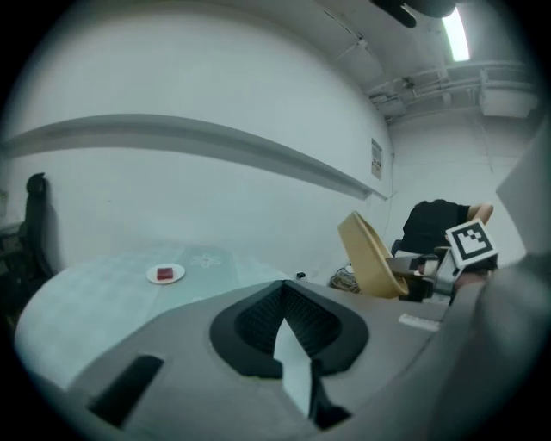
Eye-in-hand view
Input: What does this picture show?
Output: A fisheye view from a gripper shows a table with a small red item on a white plate, a knife-like blade in the gripper, and a tan object held at the right in a white-walled room.
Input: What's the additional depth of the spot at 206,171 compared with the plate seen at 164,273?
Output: 15.6 inches.
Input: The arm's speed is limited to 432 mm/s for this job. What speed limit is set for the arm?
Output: 432 mm/s
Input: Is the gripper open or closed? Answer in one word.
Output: Closed
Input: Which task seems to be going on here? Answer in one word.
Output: Cutting
